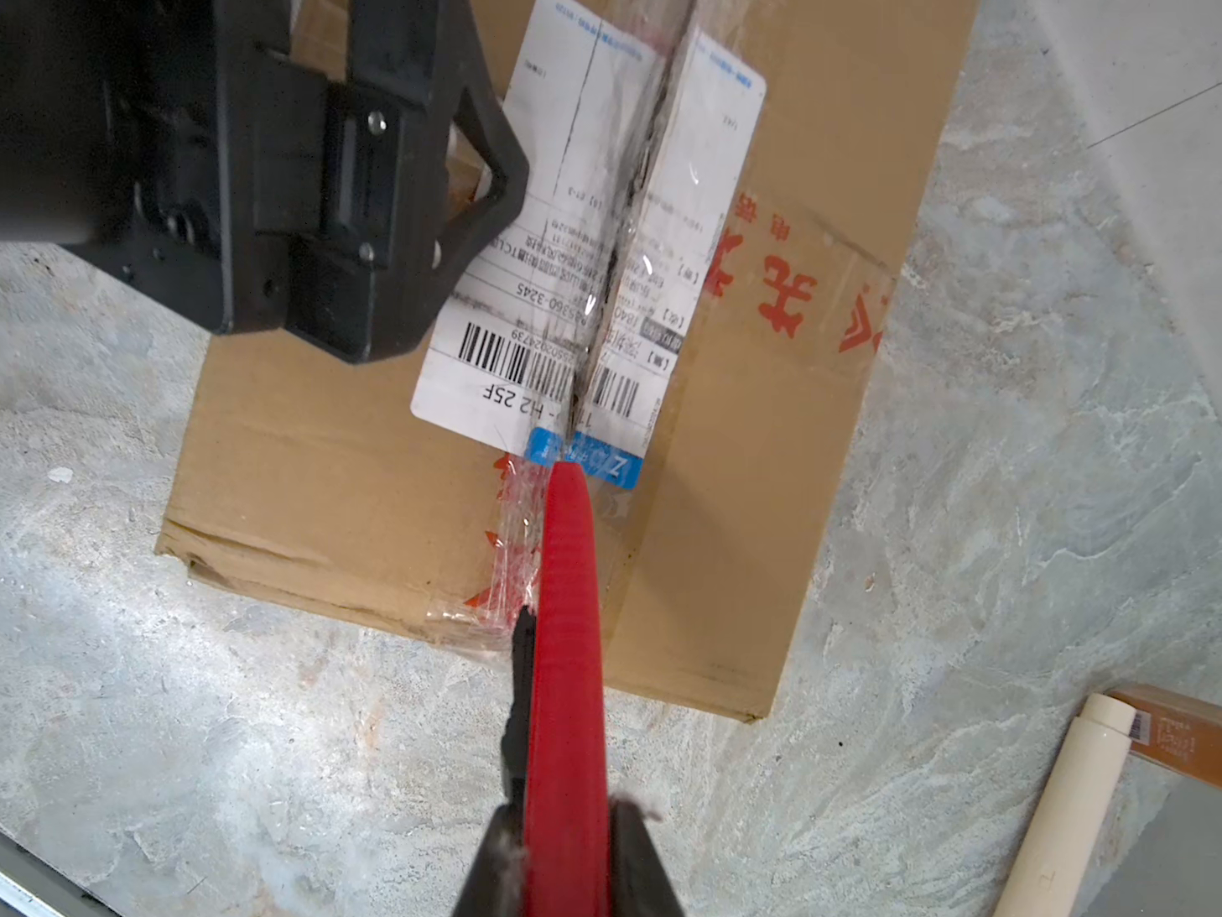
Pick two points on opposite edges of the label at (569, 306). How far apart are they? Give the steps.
Physical size ≈ 12.6 cm
Endpoints: (523, 454), (650, 48)
Size in the image = √((650 - 523)² + (454 - 48)²) = 425 px
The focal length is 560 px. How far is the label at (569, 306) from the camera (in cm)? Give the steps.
Depth = focal length × physical size / size in the image = 560 × 12.6 / 425 = 16.6 cm
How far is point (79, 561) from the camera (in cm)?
25.7
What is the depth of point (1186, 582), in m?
0.440
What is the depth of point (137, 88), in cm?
9.8
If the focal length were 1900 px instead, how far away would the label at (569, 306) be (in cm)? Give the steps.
Depth = focal length × physical size / size in the image = 1900 × 12.6 / 425 = 56.3 cm
